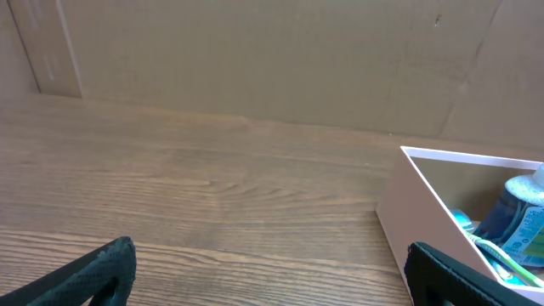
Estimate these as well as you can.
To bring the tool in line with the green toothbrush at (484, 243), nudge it right.
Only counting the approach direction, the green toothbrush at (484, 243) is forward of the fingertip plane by 6.0 inches.
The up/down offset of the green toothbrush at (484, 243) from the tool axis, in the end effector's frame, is 5.7 inches down.
